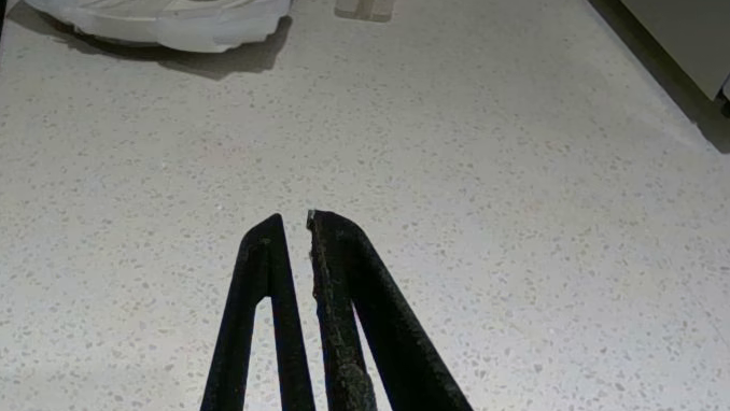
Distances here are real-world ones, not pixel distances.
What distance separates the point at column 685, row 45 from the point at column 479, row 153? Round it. 16 cm
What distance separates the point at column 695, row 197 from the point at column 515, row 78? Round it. 14 cm
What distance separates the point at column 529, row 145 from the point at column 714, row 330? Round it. 15 cm
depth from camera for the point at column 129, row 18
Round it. 48 cm
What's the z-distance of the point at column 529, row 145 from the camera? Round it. 47 cm
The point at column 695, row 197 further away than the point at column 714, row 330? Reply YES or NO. YES
